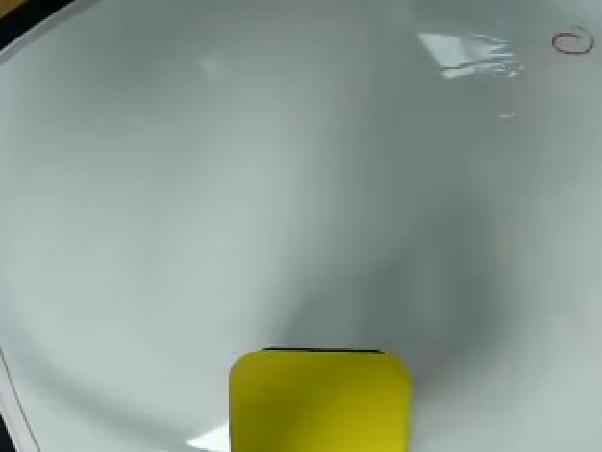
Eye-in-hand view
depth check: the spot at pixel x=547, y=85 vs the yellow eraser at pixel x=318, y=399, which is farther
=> the spot at pixel x=547, y=85
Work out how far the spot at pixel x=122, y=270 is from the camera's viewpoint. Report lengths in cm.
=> 16.9cm
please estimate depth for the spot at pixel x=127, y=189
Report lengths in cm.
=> 17.8cm
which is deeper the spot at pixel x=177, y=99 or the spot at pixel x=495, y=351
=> the spot at pixel x=177, y=99
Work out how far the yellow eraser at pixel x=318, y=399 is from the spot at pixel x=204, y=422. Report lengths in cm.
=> 8.6cm
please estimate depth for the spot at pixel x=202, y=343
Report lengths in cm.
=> 16.1cm
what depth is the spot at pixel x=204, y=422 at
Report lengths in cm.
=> 15.4cm
